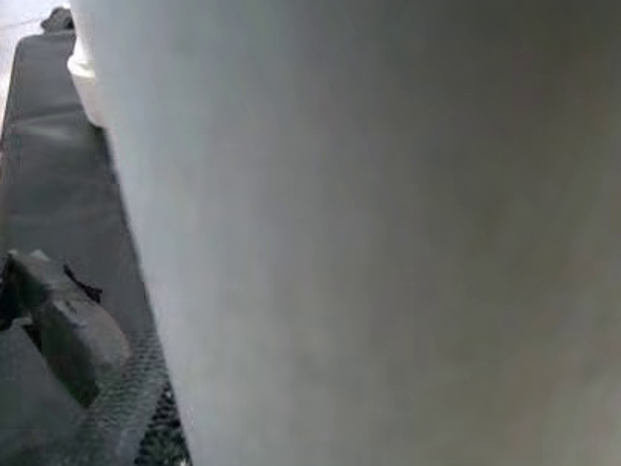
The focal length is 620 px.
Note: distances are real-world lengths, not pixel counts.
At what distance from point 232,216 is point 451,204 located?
0.017 meters

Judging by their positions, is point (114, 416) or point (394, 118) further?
point (114, 416)

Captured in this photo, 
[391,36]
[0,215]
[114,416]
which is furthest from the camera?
[0,215]

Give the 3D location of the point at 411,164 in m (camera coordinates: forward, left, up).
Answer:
(0.043, -0.007, 0.005)

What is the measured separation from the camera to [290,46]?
0.040m

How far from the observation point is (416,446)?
57 mm

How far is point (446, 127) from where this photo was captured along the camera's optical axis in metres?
0.041

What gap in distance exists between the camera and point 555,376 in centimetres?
5.2

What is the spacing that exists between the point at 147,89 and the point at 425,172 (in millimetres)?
21

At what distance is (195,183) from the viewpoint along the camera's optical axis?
0.048 meters

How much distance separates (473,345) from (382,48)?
25 mm

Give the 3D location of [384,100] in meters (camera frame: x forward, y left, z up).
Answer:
(0.041, -0.005, 0.009)

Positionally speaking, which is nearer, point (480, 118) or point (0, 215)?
point (480, 118)

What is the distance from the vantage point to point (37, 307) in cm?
15.7

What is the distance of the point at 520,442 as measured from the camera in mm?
56

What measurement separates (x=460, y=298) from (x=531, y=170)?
1.1 cm

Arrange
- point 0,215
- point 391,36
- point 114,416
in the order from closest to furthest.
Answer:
point 391,36
point 114,416
point 0,215

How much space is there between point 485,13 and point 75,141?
1.707 ft

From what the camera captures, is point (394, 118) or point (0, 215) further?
point (0, 215)

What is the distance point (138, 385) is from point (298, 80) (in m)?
0.043

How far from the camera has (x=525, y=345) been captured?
0.050 m

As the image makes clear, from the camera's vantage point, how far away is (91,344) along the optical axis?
0.488ft

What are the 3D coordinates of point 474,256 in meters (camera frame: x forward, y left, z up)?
(0.046, -0.012, -0.002)
